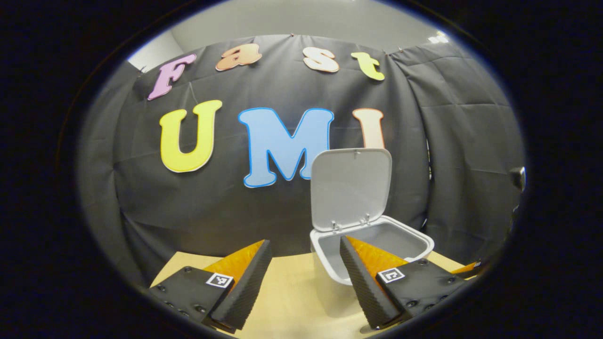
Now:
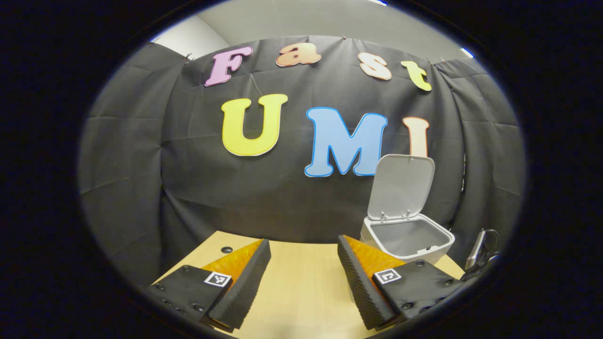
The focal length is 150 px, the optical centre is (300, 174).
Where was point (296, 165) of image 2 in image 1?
[235, 176]
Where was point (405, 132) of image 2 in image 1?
[356, 125]
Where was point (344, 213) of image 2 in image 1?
[300, 223]
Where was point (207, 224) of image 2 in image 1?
[166, 245]
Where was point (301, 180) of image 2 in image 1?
[244, 192]
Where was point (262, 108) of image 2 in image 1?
[196, 118]
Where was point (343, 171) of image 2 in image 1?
[288, 177]
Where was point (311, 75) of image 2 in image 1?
[249, 76]
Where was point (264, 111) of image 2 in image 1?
[198, 121]
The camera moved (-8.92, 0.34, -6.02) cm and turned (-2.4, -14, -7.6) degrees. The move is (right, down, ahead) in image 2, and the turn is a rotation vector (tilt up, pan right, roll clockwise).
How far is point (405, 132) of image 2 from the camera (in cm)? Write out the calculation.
In image 1: (356, 125)
Lens distortion: too large to triangulate
Depth ≈ 58.3 cm
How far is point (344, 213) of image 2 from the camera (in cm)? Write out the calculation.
In image 1: (300, 223)
Lens distortion: too large to triangulate
Depth ≈ 61.8 cm
